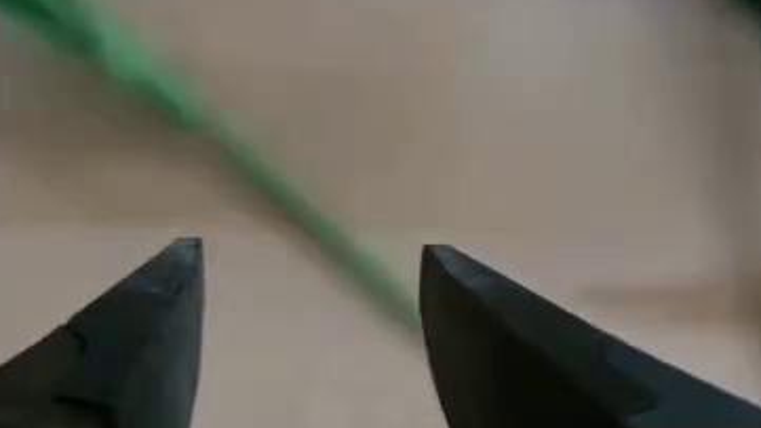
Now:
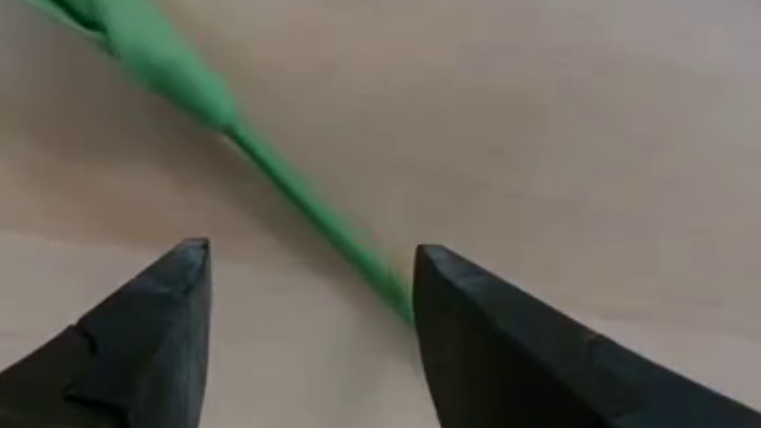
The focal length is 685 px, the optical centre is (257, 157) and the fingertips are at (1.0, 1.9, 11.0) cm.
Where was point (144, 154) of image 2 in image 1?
[132, 153]
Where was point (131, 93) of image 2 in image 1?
[118, 106]
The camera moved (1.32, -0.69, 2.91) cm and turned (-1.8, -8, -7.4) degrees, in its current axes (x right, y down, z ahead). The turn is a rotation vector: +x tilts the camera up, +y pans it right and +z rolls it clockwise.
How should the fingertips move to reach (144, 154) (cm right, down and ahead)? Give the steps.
In image 1: (132, 153)
Lens distortion: small
Corrected for the turn = (132, 153) rotated by (1.8, 8, 7.4) degrees = (232, 122)
Shift in x = 232 - 144 = 88 px
Pixels from centre = 232 - 257 = -25 px
Depth = (focal length * move right - pixels from centre * move ahead) / shift = (685 * 1.32 - (-25) * 2.91) / 88 = (904.2 - (-72.75)) / 88 = 976.95 / 88 = 11.1 cm
Right of the camera = (x - centre x) * depth / focal length = (144 - 257) * 11.1 / 685 = -1.8 cm
Down from the camera = (y - centre y) * depth / focal length = (154 - 157) * 11.1 / 685 = 0.0 cm
Offset = (right, down, depth) - fingertips = (-1.8, 0.0, 11.1) - (1.0, 1.9, 11.0) = (-2.8, -1.9, 0.1) cm
Between the fingers? maybe
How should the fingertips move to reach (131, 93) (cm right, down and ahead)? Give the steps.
In image 1: (118, 106)
Lens distortion: small
Corrected for the turn = (118, 106) rotated by (1.8, 8, 7.4) degrees = (224, 74)
Shift in x = 224 - 131 = 93 px
Pixels from centre = 224 - 257 = -33 px
Depth = (focal length * move right - pixels from centre * move ahead) / shift = (685 * 1.32 - (-33) * 2.91) / 93 = (904.2 - (-96.03)) / 93 = 1000.23 / 93 = 10.8 cm
Right of the camera = (x - centre x) * depth / focal length = (131 - 257) * 10.8 / 685 = -2.0 cm
Down from the camera = (y - centre y) * depth / focal length = (93 - 157) * 10.8 / 685 = -1.0 cm
Offset = (right, down, depth) - fingertips = (-2.0, -1.0, 10.8) - (1.0, 1.9, 11.0) = (-3.0, -2.9, -0.2) cm
Between the fingers? no
